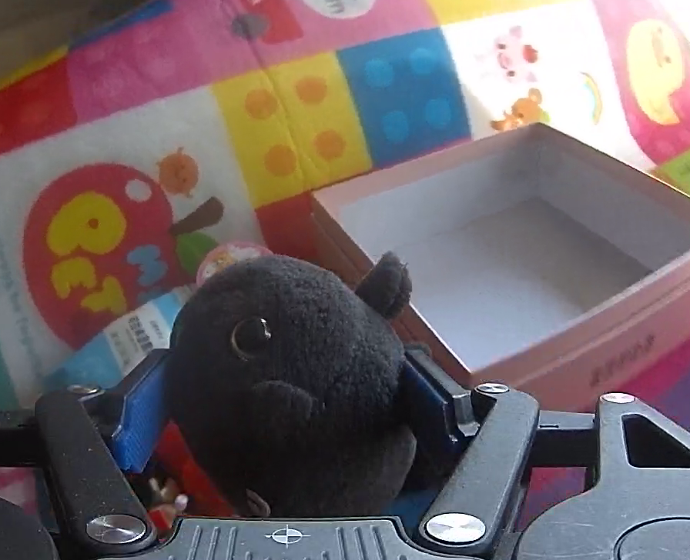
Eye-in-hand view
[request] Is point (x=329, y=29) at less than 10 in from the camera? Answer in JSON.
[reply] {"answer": false}
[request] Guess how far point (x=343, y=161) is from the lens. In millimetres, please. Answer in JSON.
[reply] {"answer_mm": 423}
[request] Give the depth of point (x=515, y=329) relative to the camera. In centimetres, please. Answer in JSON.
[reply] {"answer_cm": 34.3}
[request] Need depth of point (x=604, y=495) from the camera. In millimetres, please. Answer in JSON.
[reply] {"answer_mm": 69}
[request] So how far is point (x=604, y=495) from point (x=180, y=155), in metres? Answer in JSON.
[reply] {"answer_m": 0.362}
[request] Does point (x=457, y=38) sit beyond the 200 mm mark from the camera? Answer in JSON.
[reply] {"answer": true}
